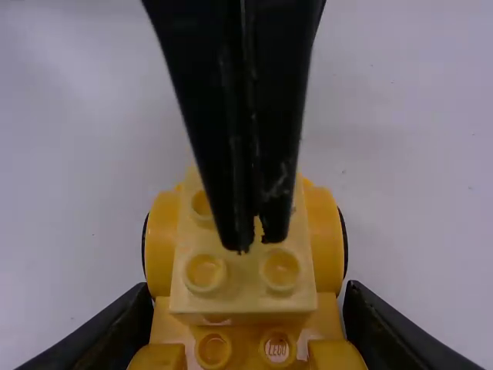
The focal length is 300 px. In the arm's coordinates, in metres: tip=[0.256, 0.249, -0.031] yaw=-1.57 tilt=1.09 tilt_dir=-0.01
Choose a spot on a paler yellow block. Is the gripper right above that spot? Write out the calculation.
Paler yellow block: at (240, 287)
Spot straight below the gripper: (249, 299)
Offset right in the picture ≈ -0.002 m
Offset up in the picture ≈ -0.006 m (measured parallel to the ground, though from here the point appears above the landing spot)
Picture right, in the arm's axes = (cos(yaw), sin(yaw)) = (cos(-1.57), sin(-1.57)) = (0.001, -1.000)
Picture up, in the arm's axes = (-sin(yaw), cos(yaw)) = (1.000, 0.001)
Move = offset right * picture right + offset up * picture up = -0.002 * (0.001, -1.000) + (-0.006) * (1.000, 0.001) = (-0.006, 0.002) m
New position = tip + move = (0.256, 0.249) + (-0.006, 0.002) = (0.250, 0.251) m
Length of the move = sqrt((-0.006)^2 + 0.002^2) = 0.006 m
Lined up (within 0.02 m)? 0.006 < 0.02, so yes
